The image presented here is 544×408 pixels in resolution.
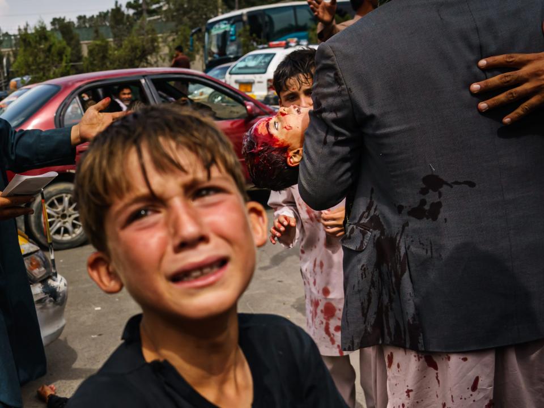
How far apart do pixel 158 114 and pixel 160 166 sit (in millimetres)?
154

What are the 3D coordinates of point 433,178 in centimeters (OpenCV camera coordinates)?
(46, -7, 180)

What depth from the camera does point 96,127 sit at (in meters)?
2.75

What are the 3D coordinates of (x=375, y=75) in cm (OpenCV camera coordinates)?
(30, -37, 182)

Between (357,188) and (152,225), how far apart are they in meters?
1.01

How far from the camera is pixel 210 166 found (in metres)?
1.26

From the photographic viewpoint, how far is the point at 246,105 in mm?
7539

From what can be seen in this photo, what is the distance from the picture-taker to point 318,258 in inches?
119

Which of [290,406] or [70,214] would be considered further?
[70,214]

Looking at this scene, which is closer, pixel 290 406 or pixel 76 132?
pixel 290 406

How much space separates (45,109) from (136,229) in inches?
227

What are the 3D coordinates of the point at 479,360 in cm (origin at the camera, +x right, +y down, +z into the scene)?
(61, 46, 186)

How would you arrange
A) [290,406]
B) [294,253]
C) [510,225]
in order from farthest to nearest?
[294,253], [510,225], [290,406]

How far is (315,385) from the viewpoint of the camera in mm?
1385

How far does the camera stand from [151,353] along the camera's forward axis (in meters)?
1.27

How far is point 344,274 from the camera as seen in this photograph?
207 cm

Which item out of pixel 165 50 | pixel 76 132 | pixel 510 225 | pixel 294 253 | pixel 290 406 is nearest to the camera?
pixel 290 406

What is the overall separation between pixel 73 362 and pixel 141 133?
354 centimetres

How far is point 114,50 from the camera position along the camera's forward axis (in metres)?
23.1

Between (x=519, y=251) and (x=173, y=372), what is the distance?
1092mm

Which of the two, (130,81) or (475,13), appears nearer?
(475,13)

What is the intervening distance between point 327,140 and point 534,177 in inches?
24.1

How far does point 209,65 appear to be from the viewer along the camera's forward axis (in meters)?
23.1
